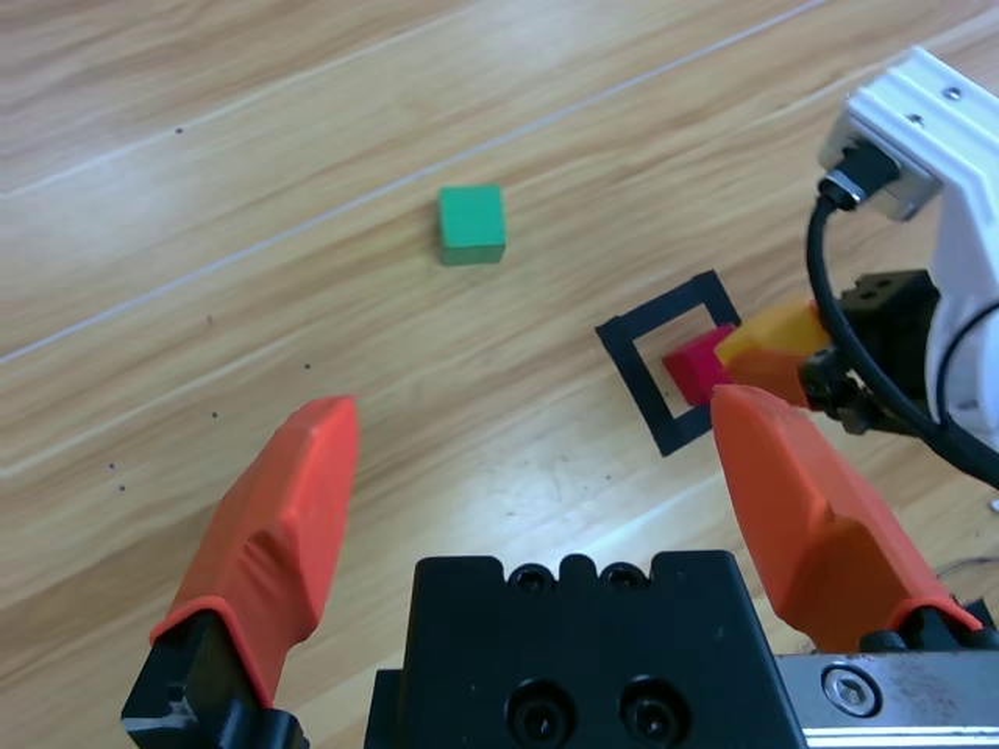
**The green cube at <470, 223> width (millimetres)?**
43 millimetres

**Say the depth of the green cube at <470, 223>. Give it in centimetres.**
The depth is 39.2 centimetres.

